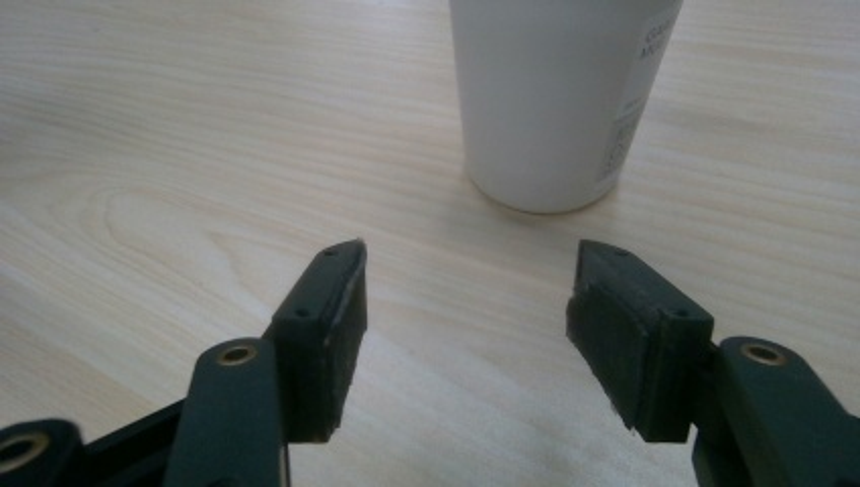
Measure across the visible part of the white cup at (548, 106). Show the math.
Actual size ~ 6.5 cm
Endpoints: (461, 106), (643, 106)
Apparent size = 643 - 461 = 182 px
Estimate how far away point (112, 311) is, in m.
0.185
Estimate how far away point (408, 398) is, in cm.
15.0
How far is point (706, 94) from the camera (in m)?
0.228
